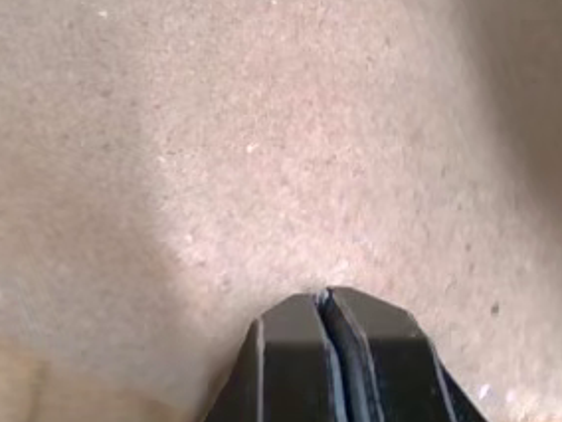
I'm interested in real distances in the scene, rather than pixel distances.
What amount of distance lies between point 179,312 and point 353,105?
4.1cm

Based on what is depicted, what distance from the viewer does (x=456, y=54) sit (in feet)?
0.406

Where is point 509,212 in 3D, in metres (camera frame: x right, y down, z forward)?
(0.032, 0.000, 0.111)

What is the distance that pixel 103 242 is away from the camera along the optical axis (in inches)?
3.89

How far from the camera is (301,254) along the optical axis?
0.338 ft

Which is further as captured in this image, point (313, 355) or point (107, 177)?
point (107, 177)

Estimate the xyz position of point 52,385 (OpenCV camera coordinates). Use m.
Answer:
(-0.027, 0.020, 0.088)

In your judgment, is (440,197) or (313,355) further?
(440,197)

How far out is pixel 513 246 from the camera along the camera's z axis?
0.108 meters

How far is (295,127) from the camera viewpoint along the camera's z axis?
112 mm

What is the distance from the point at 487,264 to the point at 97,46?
0.205ft

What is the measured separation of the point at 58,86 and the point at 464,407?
71 mm

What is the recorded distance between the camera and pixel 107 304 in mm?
95

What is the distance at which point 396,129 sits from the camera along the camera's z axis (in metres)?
0.115

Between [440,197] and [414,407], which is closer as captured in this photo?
[414,407]

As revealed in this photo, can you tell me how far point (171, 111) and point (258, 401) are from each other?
5.3cm

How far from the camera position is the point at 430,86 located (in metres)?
0.120

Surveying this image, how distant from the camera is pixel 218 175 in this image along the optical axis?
0.107 meters

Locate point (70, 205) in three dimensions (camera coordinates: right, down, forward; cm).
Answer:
(-2.7, -0.1, 10.1)

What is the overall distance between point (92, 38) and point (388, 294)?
0.056m
